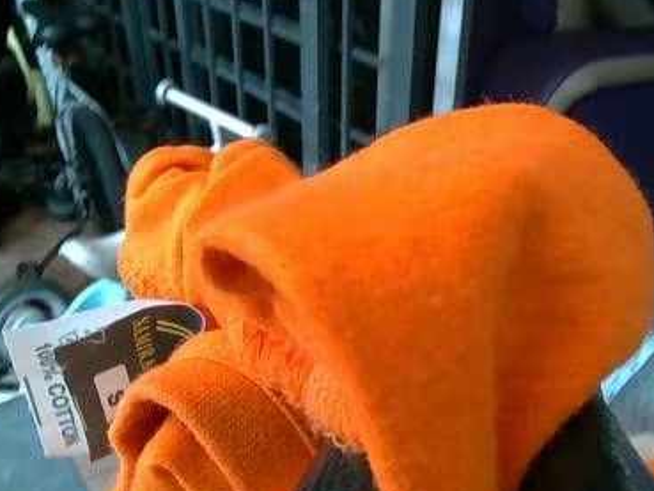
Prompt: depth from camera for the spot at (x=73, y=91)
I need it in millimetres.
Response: 1567 millimetres

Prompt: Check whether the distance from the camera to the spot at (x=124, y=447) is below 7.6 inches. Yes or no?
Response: yes

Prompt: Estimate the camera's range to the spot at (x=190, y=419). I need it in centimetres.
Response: 8.8 centimetres

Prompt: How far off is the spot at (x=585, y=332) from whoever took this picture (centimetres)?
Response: 6.3 centimetres

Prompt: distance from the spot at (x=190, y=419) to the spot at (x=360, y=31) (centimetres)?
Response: 114.8 centimetres

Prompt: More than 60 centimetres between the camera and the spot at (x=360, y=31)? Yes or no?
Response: yes

